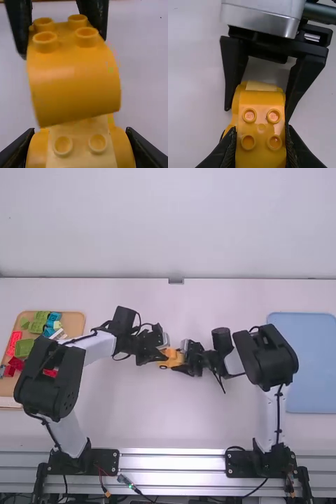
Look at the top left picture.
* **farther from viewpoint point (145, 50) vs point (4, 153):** Point (145, 50).
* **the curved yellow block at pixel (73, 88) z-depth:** 5.1 centimetres.
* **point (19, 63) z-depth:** 16.5 centimetres.
